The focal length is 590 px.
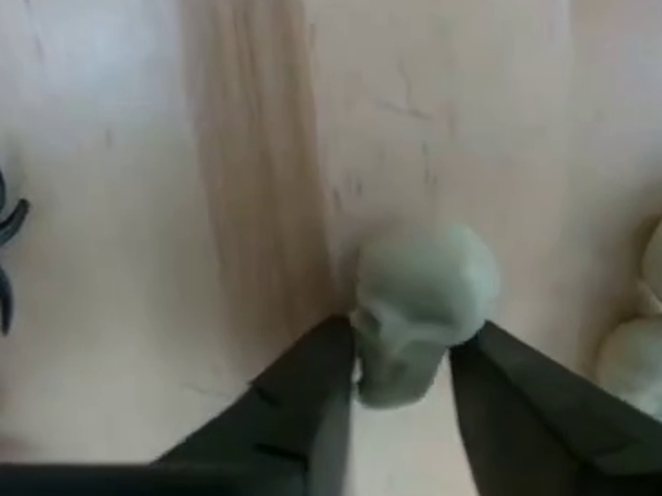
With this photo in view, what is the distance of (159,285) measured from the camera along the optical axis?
0.330 feet

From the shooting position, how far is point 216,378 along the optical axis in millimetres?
107

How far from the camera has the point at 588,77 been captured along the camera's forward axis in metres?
0.101

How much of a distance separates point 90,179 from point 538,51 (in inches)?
3.00

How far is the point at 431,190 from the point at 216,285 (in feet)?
0.132

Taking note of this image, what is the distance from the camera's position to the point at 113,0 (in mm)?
88

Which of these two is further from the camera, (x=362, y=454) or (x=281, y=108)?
(x=362, y=454)

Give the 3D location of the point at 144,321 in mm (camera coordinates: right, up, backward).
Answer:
(-31, -12, -102)

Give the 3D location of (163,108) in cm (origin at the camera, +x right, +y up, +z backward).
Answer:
(-2.6, 2.2, -9.3)

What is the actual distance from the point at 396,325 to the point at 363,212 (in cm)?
2.1

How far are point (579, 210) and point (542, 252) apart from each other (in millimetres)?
10

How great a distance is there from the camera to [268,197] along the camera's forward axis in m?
0.099

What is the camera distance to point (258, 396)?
0.238 feet

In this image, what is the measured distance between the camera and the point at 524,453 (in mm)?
73

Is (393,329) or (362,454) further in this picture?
(362,454)

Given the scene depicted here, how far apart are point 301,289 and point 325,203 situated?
0.051ft

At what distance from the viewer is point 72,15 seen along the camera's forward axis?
0.287 ft

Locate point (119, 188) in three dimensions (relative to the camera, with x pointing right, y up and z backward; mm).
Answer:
(-33, 9, -95)

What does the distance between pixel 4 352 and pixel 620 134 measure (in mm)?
113

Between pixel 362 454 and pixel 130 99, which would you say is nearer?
pixel 130 99

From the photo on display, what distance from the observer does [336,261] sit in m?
0.104
